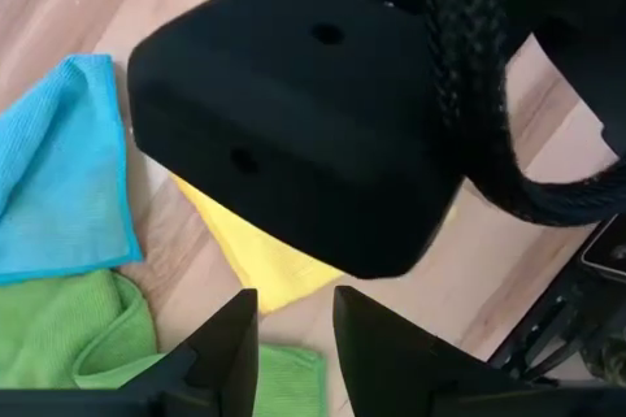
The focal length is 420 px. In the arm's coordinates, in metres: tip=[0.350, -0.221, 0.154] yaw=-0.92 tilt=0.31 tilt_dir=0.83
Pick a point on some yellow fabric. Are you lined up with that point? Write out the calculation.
Yellow fabric: pixel (274, 269)
Where the gripper would land: (286, 252)
Error right in the image ≈ -0.007 m
Error up in the image ≈ -0.010 m
Image right, in the arm's axes = (cos(yaw), sin(yaw)) = (cos(-0.92), sin(-0.92)) = (0.606, -0.796)
Image up, in the arm's axes = (-sin(yaw), cos(yaw)) = (0.796, 0.606)
Move = error right × image right + error up × image up = -0.007 × (0.606, -0.796) + (-0.010) × (0.796, 0.606) = (-0.012, 0.000) m
Target = tip + move = (0.350, -0.221) + (-0.012, 0.000) = (0.338, -0.221) m
Distance to move = √((-0.012)² + 0.000²) = 0.012 m
Lined up (within 0.02 m)? 0.012 < 0.02, so yes
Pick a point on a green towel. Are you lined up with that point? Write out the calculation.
Green towel: pixel (61, 330)
Where the gripper would land: (286, 252)
Error right in the image ≈ -0.140 m
Error up in the image ≈ -0.047 m
Image right, in the arm's axes = (cos(yaw), sin(yaw)) = (cos(-0.92), sin(-0.92)) = (0.606, -0.796)
Image up, in the arm's axes = (-sin(yaw), cos(yaw)) = (0.796, 0.606)
Move = error right × image right + error up × image up = -0.140 × (0.606, -0.796) + (-0.047) × (0.796, 0.606) = (-0.122, 0.083) m
Target = tip + move = (0.350, -0.221) + (-0.122, 0.083) = (0.228, -0.138) m
Distance to move = √((-0.122)² + 0.083²) = 0.148 m
Lined up (within 0.02 m)? 0.148 ≥ 0.02, so no
